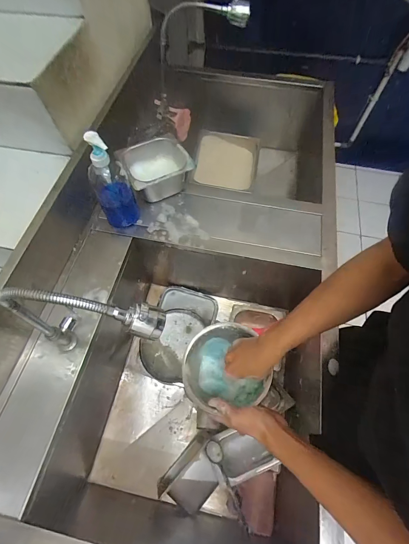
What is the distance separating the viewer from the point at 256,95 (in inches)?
49.28

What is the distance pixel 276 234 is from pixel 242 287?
23.2cm

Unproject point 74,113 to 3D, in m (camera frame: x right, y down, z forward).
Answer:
(-0.361, -0.440, 0.757)

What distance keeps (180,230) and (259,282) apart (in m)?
0.29

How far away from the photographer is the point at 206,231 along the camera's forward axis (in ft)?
2.49

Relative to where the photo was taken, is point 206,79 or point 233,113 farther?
point 233,113

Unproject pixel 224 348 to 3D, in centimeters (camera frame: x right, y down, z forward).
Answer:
(4.5, 17.4, 62.0)

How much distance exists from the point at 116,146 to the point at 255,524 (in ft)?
4.14

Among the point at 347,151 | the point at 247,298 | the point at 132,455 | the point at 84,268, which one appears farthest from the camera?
the point at 347,151

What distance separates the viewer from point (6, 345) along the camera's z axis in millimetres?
559

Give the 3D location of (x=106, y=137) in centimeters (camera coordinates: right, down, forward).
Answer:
(-36.7, -50.7, 102.4)

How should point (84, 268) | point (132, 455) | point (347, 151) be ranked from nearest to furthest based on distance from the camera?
point (84, 268) → point (132, 455) → point (347, 151)

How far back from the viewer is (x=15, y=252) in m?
0.57

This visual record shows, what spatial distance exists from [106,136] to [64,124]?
33.0cm

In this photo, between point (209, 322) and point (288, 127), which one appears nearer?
point (209, 322)

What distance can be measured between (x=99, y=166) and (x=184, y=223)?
0.854 feet

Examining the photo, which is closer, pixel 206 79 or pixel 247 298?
pixel 247 298

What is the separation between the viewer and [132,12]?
40.36 inches

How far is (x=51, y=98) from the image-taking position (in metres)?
0.66

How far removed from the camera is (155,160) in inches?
32.55

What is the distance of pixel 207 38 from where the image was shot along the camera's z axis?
6.828ft

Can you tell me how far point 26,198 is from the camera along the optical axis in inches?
30.39

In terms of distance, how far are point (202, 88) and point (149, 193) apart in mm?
806
